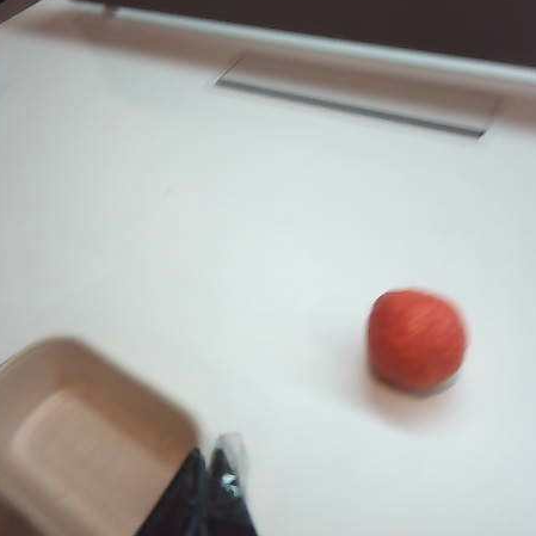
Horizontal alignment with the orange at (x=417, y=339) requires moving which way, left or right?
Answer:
The orange at (x=417, y=339) is positioned to the gripper's right.
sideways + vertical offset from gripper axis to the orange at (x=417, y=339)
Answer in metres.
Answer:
In the gripper's own frame, pointing the fingers straight at the orange at (x=417, y=339) calls for a shift of 0.11 metres right and 0.17 metres down.
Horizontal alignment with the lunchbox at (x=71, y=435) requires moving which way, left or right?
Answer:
The lunchbox at (x=71, y=435) is positioned to the gripper's left.
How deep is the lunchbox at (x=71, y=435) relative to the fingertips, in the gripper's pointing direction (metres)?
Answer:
The along-axis distance from the fingertips to the lunchbox at (x=71, y=435) works out to 0.22 metres.
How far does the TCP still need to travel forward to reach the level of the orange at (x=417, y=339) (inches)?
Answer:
The approach depth from the fingertips to the orange at (x=417, y=339) is about 9 inches.
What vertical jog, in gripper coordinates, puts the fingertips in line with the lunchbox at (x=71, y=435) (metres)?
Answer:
The up/down offset of the lunchbox at (x=71, y=435) from the tool axis, in the gripper frame, is 0.27 metres down.
